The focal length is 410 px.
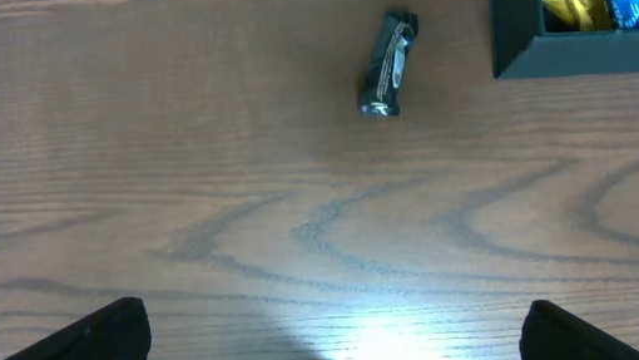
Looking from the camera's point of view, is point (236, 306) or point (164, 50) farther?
point (164, 50)

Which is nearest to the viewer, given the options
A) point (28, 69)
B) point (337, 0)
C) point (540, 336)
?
point (540, 336)

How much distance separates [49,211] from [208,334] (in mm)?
171

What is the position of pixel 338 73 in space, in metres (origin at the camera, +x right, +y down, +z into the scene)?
(0.016, -0.085, 0.325)

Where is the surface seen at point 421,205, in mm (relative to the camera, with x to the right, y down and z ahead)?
(78, 19, 310)

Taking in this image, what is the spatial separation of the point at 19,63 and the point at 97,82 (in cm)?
7.7

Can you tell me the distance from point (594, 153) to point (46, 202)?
1.447 ft

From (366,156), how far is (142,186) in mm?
185

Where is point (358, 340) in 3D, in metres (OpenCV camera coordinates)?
(0.030, 0.122, 0.308)

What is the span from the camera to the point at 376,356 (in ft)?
1.004

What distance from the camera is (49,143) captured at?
352 mm

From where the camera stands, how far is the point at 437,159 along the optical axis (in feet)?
1.019

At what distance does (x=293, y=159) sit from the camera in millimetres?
324

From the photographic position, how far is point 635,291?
11.26 inches

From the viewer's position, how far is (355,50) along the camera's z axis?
32.5 cm

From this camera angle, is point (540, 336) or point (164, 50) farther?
point (164, 50)

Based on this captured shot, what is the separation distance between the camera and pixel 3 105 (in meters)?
0.360

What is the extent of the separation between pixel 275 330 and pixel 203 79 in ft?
0.688

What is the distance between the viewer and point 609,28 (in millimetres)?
260

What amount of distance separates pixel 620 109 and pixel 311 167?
23.8 centimetres

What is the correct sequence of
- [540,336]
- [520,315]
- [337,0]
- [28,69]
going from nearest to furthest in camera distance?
[540,336] < [520,315] < [337,0] < [28,69]

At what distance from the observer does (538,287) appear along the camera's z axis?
0.295 meters

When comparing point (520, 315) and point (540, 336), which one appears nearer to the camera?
point (540, 336)
